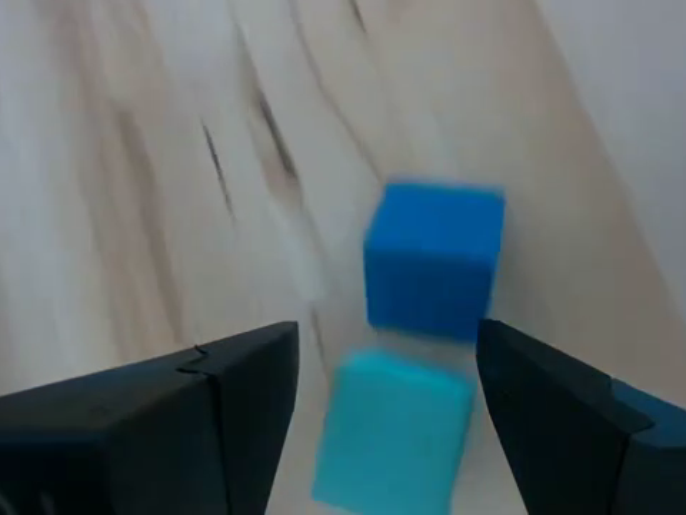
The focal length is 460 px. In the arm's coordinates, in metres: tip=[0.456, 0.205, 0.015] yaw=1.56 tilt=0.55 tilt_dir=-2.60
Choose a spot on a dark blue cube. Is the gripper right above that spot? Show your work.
Dark blue cube: pixel (433, 258)
Going straight down, the gripper lands at: (400, 339)
Error right in the image ≈ 0.012 m
Error up in the image ≈ 0.019 m
Image right, in the arm's axes = (cos(yaw), sin(yaw)) = (cos(1.56), sin(1.56)) = (0.011, 1.000)
Image up, in the arm's axes = (-sin(yaw), cos(yaw)) = (-1.000, 0.011)
Move = error right × image right + error up × image up = 0.012 × (0.011, 1.000) + 0.019 × (-1.000, 0.011) = (-0.019, 0.012) m
Target = tip + move = (0.456, 0.205) + (-0.019, 0.012) = (0.437, 0.217) m
Distance to move = √((-0.019)² + 0.012²) = 0.022 m
Lined up (within 0.02 m)? 0.022 ≥ 0.02, so no
